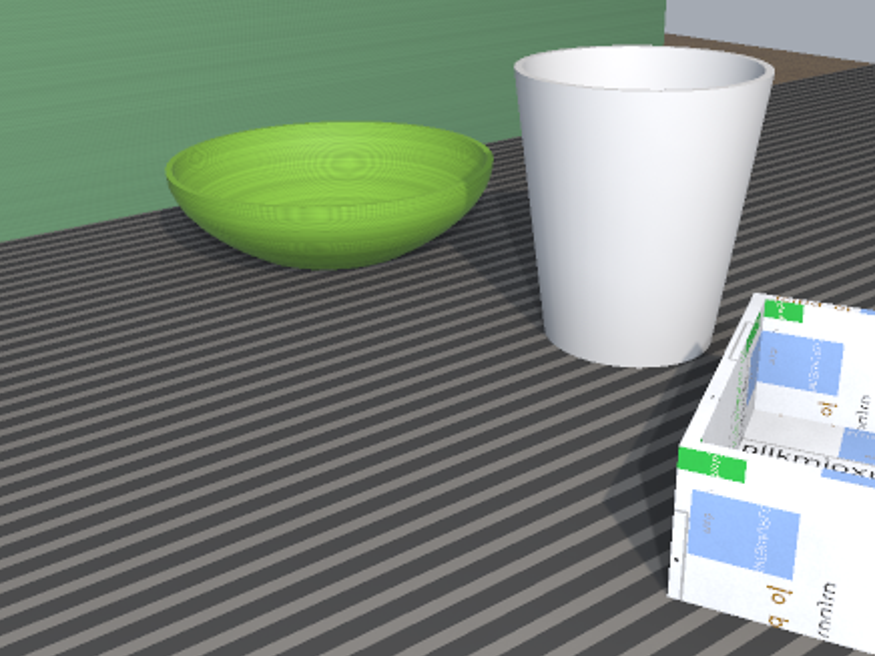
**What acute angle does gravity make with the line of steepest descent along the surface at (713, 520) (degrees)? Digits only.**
0

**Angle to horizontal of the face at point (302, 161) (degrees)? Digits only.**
51

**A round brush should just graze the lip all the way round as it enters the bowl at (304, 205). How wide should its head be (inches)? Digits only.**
6

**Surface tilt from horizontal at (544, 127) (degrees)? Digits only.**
82

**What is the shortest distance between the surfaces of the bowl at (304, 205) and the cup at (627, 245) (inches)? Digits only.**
2

